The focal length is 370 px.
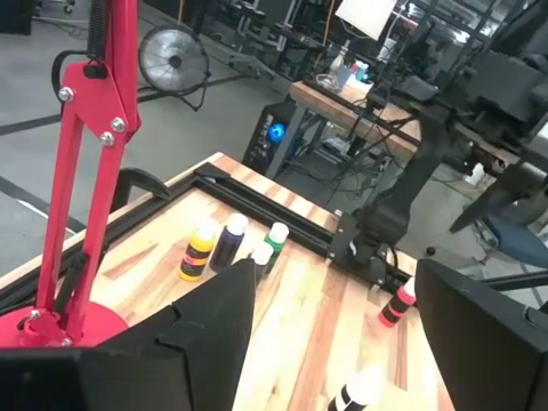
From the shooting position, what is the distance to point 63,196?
0.30 meters

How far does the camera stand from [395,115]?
2.08m

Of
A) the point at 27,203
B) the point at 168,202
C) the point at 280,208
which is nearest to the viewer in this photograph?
the point at 168,202

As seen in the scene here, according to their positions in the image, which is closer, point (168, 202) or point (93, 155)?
point (168, 202)

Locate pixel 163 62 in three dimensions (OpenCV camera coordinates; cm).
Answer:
(-91.5, -120.2, 320.0)

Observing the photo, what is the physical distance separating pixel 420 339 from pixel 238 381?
0.65 metres

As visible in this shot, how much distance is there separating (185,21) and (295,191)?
338.8 centimetres

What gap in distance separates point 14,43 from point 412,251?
11.394 ft

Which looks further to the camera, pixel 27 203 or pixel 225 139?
pixel 225 139

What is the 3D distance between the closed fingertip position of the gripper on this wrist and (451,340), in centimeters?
3.5

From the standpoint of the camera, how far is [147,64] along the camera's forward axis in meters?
3.16

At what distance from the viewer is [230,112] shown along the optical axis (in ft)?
12.18

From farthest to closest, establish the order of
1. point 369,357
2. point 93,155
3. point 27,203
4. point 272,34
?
point 272,34
point 93,155
point 27,203
point 369,357

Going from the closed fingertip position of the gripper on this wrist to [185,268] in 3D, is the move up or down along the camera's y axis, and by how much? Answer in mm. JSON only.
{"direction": "down", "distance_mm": 72}

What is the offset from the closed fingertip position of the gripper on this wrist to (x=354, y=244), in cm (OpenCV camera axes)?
(14.4, 6.0, 63.3)

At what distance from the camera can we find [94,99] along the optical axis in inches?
9.79

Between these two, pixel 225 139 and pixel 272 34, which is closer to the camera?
pixel 225 139

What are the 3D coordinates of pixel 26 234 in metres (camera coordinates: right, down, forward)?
(-1.023, 0.122, 1.629)

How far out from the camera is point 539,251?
2226 mm

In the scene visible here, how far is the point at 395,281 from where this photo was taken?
0.73 metres

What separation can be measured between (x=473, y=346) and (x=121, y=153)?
24.9 centimetres

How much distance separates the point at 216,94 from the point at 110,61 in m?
3.93

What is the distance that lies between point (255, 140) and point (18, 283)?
236.7cm

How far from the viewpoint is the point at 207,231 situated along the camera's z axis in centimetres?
52.4

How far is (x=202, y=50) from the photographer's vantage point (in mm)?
3287

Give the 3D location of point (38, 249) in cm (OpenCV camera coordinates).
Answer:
(-95.5, 18.0, 159.0)

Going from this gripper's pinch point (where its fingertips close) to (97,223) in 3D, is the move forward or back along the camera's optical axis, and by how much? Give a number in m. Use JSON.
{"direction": "forward", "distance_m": 0.186}
